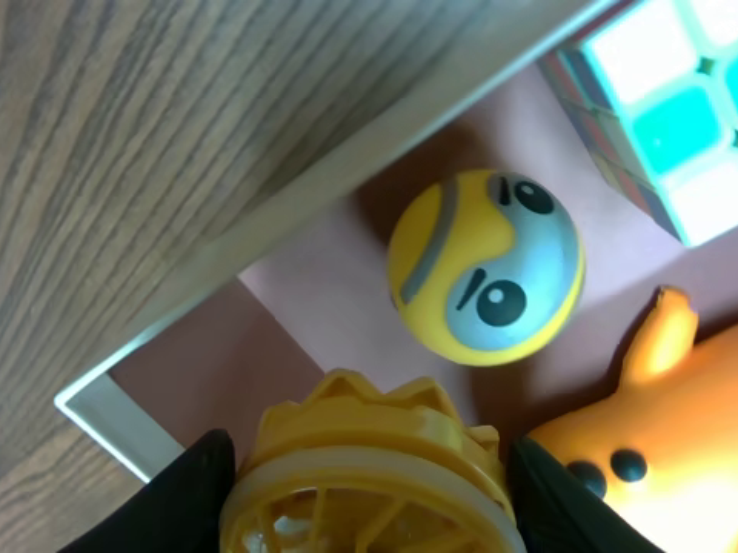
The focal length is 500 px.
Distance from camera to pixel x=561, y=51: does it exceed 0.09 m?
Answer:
yes
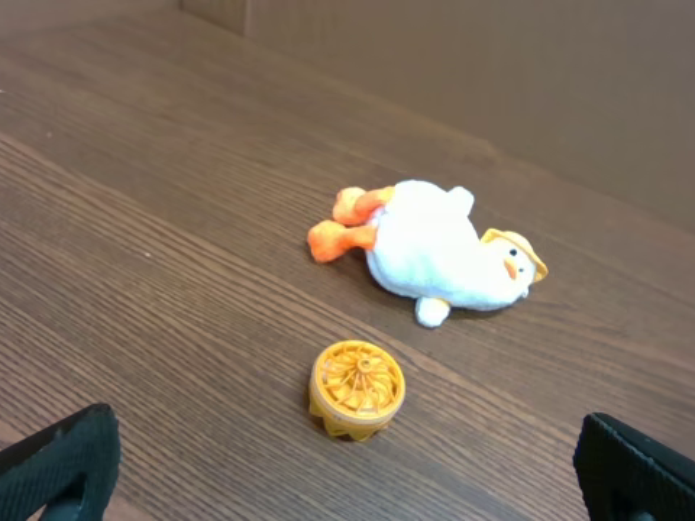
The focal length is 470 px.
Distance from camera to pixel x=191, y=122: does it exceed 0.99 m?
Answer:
no
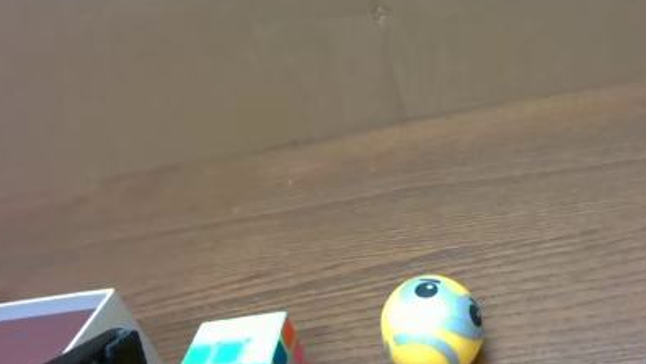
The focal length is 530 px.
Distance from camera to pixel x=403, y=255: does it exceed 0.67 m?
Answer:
no
